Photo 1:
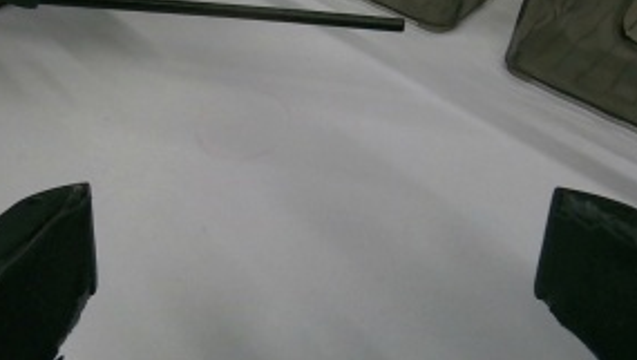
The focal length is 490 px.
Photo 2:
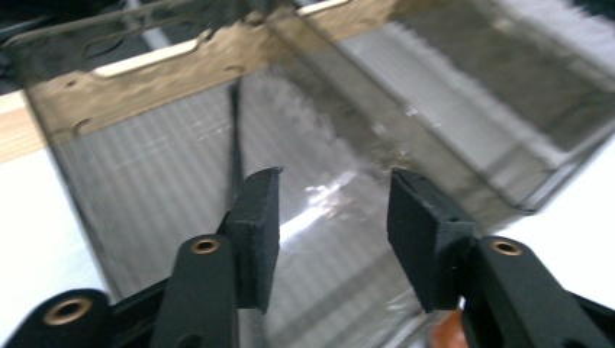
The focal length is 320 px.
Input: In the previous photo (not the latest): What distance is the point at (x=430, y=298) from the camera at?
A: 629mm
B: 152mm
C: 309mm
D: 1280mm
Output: B
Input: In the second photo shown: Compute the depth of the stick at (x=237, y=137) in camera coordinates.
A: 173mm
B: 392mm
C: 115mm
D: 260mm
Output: D
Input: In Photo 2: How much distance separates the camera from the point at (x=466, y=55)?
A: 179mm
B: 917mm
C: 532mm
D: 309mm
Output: D
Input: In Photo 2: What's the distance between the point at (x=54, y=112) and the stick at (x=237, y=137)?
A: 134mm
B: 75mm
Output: A
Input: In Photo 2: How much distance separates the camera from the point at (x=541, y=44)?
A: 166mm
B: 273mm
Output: B
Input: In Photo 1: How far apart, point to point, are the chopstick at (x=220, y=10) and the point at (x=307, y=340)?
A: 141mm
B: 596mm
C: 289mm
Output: A
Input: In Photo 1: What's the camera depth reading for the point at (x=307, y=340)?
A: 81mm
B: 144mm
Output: B
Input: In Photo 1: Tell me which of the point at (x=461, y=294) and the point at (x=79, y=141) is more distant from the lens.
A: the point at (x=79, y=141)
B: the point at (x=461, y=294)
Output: A
